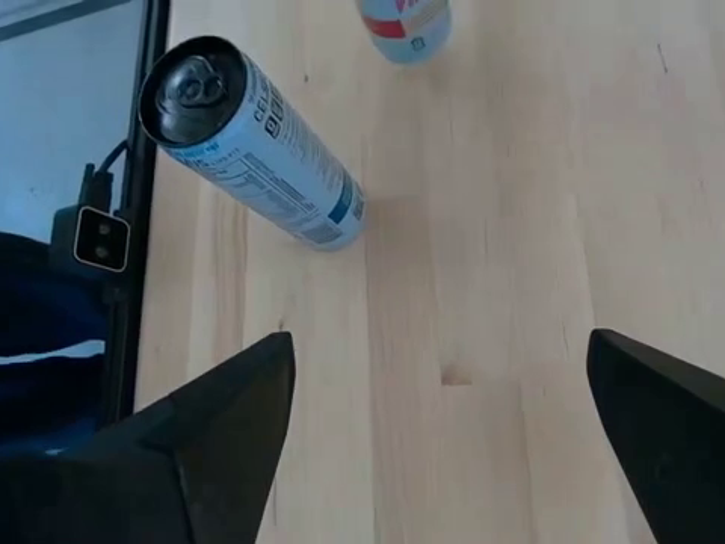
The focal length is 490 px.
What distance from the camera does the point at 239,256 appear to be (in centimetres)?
38.2

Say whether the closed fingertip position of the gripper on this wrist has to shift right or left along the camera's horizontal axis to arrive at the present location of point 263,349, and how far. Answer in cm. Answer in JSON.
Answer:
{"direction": "left", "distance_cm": 3.6}

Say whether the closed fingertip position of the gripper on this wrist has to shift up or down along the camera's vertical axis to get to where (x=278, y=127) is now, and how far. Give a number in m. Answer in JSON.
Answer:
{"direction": "up", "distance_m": 0.086}

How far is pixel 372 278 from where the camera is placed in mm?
340

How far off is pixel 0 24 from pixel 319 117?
2.127m

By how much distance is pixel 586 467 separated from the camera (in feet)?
0.879

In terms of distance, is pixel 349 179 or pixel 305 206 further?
pixel 349 179

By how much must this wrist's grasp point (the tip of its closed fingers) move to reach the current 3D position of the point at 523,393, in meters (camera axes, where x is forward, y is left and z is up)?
(0.180, -0.079, -0.054)

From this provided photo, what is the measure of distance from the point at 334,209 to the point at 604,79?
198 millimetres

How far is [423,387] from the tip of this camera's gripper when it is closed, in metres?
0.211

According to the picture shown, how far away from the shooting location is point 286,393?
0.098 meters

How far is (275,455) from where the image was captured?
9.3 centimetres

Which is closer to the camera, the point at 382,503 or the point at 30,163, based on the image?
the point at 382,503

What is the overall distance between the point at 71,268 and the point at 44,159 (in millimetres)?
1499

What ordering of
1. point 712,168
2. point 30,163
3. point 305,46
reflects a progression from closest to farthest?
1. point 712,168
2. point 305,46
3. point 30,163

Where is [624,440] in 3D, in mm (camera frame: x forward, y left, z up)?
(90, -50, -32)

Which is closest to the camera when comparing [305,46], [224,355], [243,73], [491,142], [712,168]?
[243,73]

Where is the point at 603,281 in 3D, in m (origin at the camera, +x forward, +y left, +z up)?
(0.287, -0.145, -0.006)

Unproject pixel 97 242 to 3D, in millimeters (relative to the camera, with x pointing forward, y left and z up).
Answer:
(380, 197, 22)

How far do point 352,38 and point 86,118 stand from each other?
4.787 ft

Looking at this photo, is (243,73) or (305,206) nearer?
(243,73)

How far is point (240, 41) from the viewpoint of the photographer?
1.426 ft

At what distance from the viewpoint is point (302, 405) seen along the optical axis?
0.336 meters

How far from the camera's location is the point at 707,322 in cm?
26.2

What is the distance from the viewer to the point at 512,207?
12.46 inches

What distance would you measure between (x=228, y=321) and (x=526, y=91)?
0.880 feet

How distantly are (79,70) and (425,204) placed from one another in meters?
1.719
